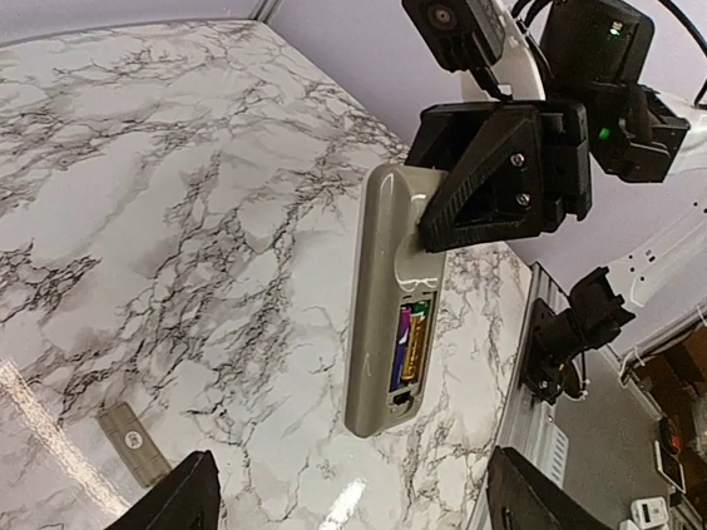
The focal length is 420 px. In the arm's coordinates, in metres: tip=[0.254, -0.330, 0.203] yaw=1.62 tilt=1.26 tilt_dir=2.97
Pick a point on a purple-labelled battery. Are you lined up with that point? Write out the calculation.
Purple-labelled battery: at (404, 328)
Where the gripper would land if lowered straight down: (184, 528)
Gap right in the picture ≈ 0.050 m
Gap up in the picture ≈ 0.081 m
Picture right, in the arm's axes = (cos(yaw), sin(yaw)) = (cos(1.62), sin(1.62)) = (-0.049, 0.999)
Picture up, in the arm's axes = (-sin(yaw), cos(yaw)) = (-0.999, -0.049)
Move = gap right · picture right + gap up · picture up = 0.050 · (-0.049, 0.999) + 0.081 · (-0.999, -0.049) = (-0.083, 0.046) m
Target = tip + move = (0.254, -0.330) + (-0.083, 0.046) = (0.171, -0.284) m
Distance to move = √((-0.083)² + 0.046²) = 0.095 m
Lined up (within 0.02 m)? 0.095 ≥ 0.02, so no
